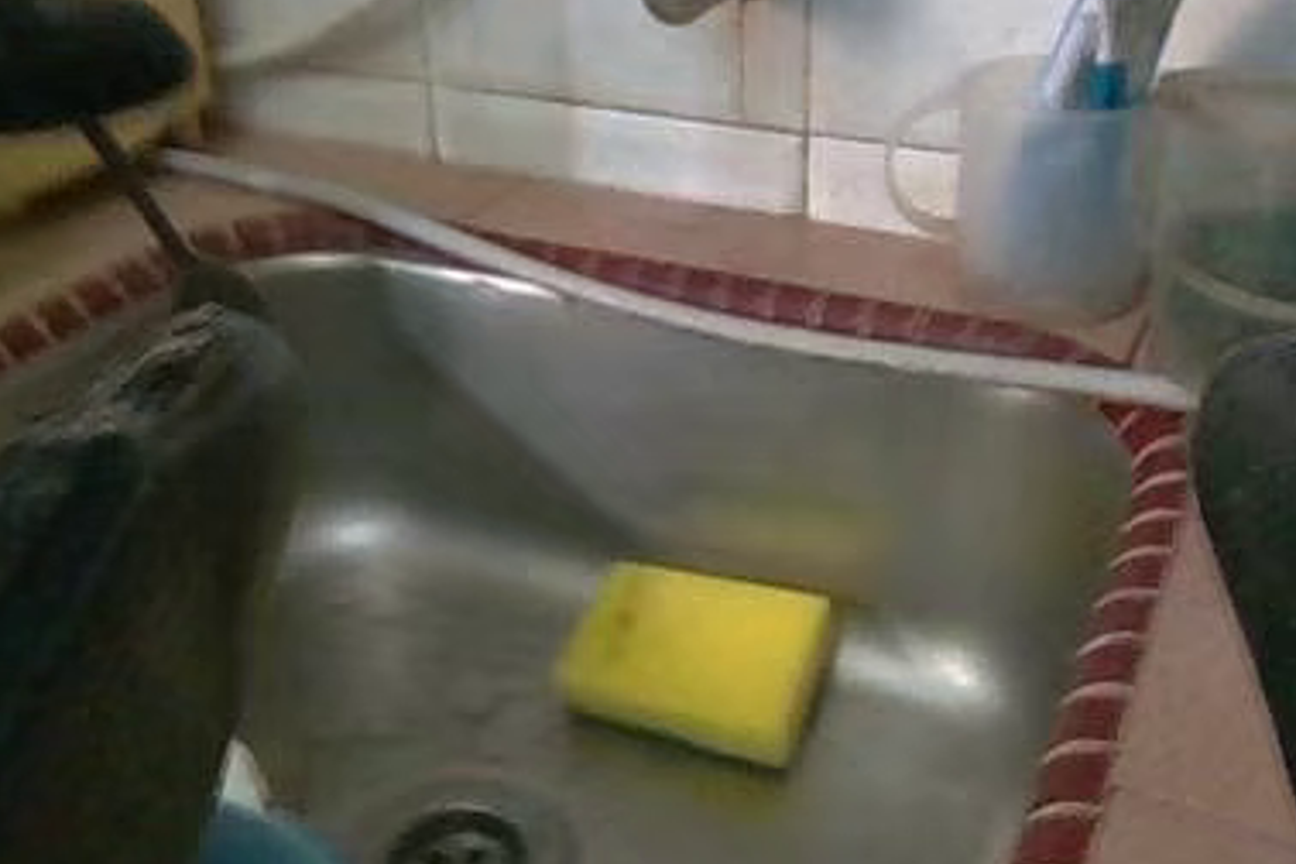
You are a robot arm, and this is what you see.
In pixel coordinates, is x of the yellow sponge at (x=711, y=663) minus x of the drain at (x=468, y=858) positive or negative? positive
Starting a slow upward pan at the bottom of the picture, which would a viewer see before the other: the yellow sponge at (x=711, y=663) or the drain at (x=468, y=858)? the drain
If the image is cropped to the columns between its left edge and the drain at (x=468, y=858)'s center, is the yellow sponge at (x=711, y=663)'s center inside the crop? no
